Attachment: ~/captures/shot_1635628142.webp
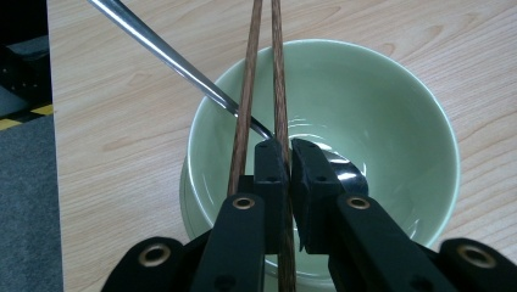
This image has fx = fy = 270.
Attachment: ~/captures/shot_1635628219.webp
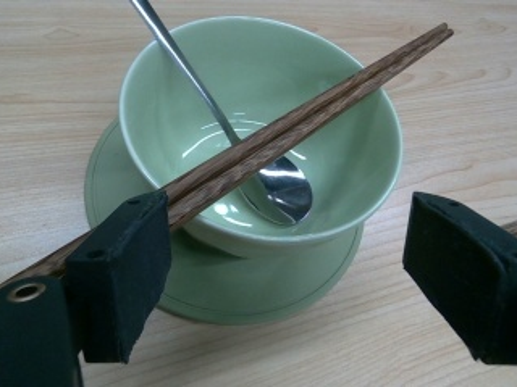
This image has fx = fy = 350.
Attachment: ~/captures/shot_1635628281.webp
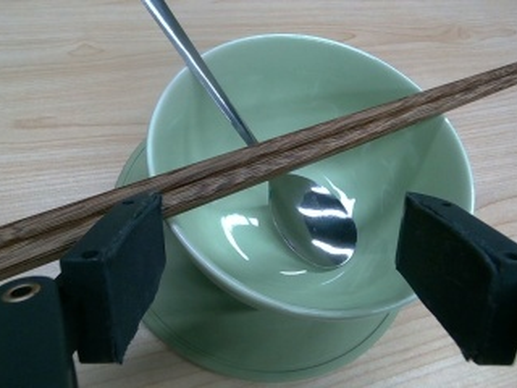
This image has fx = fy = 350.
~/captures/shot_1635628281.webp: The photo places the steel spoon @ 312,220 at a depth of 6.1 inches.
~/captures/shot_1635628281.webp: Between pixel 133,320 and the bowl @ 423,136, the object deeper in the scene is the bowl @ 423,136.
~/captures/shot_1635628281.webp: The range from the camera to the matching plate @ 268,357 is 6.0 inches.
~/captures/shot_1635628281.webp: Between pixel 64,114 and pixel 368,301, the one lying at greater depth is pixel 64,114.
